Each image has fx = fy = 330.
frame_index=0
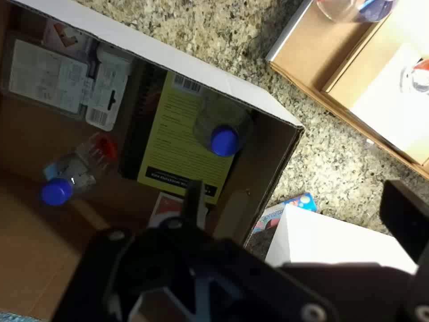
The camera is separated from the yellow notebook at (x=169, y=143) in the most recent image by 52.4 cm.
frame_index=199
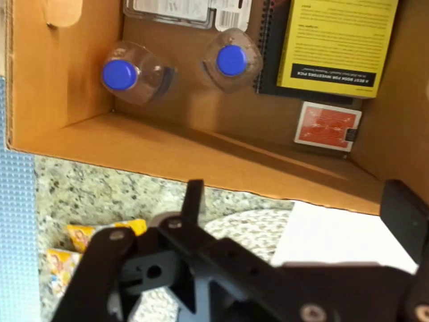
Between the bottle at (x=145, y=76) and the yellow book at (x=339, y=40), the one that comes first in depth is the bottle.
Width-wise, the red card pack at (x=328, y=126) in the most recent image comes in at 6.6 cm.
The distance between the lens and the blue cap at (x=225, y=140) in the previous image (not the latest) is 33.3 cm.
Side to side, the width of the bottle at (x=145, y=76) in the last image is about 8.0 cm.
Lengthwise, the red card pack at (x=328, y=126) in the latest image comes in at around 9.4 cm.
